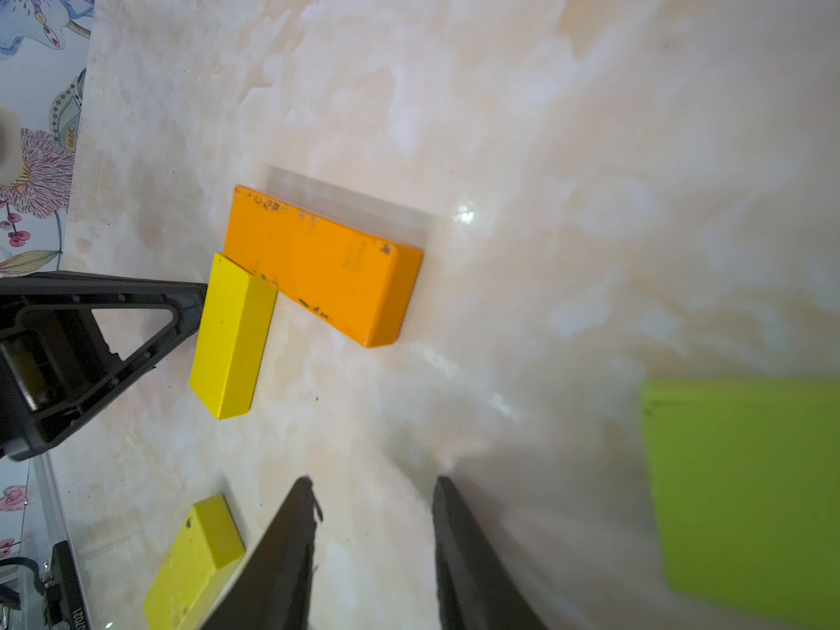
Up or down in image to aim the jaws at the yellow block at (241, 296): up
finger alignment to the lime green block at (773, 455): right 6 cm, then up 5 cm
the orange block at (349, 274) forward offset from the gripper tips along the gripper's axis: 3 cm
